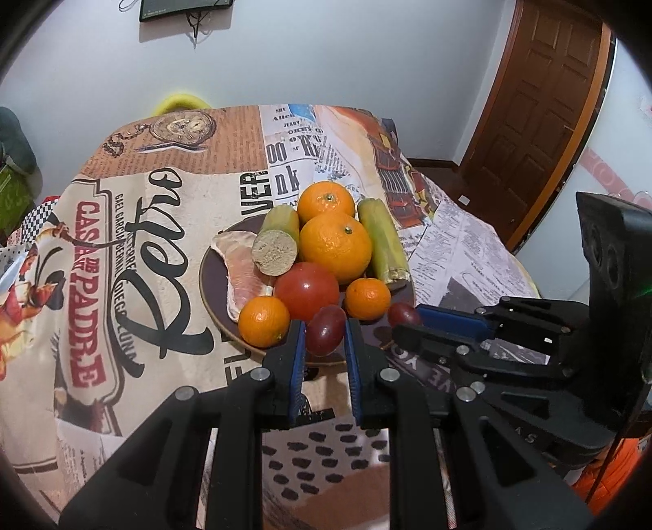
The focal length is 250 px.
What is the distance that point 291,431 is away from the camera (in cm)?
13.8

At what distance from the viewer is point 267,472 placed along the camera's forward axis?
0.12m

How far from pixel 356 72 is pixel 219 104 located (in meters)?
0.72

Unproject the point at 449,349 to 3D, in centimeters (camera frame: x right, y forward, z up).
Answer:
(6.5, 11.6, -4.6)

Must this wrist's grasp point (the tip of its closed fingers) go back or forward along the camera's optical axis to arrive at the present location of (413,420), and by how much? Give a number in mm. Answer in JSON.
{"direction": "back", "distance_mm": 75}

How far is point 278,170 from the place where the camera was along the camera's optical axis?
1.127 feet

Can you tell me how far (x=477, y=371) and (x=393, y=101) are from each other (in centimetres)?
161.6

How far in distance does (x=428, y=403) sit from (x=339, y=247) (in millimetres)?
148

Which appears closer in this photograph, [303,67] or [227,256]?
[227,256]

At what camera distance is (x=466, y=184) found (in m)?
1.86

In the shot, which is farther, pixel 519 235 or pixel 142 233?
pixel 519 235

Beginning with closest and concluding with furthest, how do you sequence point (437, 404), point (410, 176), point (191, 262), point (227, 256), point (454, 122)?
point (437, 404) → point (227, 256) → point (191, 262) → point (410, 176) → point (454, 122)

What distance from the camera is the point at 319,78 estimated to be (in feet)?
3.34

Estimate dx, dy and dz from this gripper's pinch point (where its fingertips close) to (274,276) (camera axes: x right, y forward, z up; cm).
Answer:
(-3.9, 5.8, 2.4)

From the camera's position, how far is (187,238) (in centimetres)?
24.1

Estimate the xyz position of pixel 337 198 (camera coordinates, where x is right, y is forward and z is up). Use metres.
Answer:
(0.011, 0.253, 0.066)

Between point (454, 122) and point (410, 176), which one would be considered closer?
point (410, 176)

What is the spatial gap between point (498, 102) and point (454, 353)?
2.15 m

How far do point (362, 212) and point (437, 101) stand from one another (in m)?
1.72

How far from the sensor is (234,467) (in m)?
0.04

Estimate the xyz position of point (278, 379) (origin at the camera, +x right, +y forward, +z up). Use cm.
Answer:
(-1.6, 7.8, -4.0)

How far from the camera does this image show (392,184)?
14.63 inches

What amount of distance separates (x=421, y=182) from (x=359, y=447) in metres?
0.40

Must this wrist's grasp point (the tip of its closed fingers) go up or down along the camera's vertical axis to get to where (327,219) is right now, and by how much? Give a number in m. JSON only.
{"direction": "up", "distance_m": 0.071}

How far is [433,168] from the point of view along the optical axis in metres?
1.89

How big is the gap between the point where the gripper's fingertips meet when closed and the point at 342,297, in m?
0.09

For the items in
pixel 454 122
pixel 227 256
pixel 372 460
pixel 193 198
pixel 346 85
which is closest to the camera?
pixel 372 460
